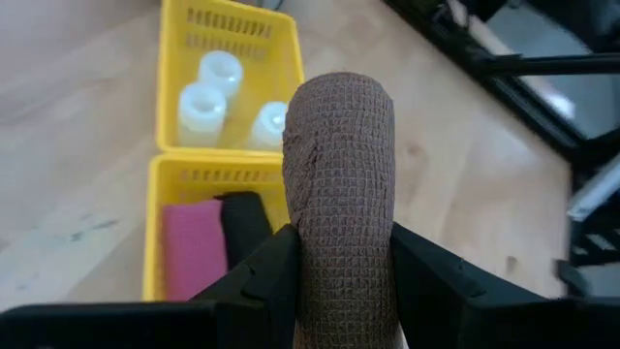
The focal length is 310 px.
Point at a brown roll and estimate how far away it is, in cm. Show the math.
Position in the image: (339, 132)
Opposite edges: (290, 213), (393, 209)
Size in the image = √((393 - 290)² + (213 - 209)²) = 103 px
Real size ≈ 3.2 cm
Depth = focal length · real size / size in the image = 310 · 3.2 / 103 = 9.6 cm
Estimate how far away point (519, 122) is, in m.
0.50
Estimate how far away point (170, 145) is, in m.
0.21
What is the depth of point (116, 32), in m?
0.28
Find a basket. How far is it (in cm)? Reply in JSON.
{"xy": [190, 178], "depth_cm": 21.1}
